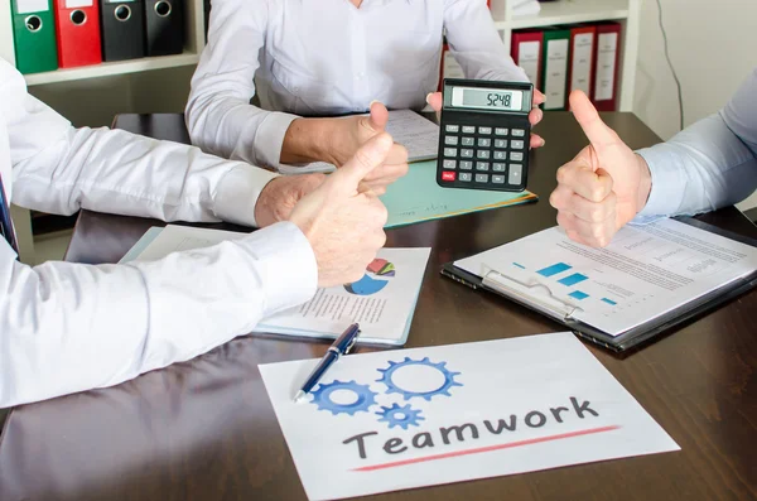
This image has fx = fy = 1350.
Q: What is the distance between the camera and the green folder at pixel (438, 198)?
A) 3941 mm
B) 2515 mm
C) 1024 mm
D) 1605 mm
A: D
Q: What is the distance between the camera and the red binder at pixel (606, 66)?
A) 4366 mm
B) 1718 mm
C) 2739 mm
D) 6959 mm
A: C
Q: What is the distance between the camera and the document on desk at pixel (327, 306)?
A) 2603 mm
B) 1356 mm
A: B
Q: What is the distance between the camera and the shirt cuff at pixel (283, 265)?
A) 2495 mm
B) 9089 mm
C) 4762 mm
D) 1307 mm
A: D
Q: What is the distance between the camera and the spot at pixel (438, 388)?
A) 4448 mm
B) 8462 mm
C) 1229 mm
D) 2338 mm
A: C
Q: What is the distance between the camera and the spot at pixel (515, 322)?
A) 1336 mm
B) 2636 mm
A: A
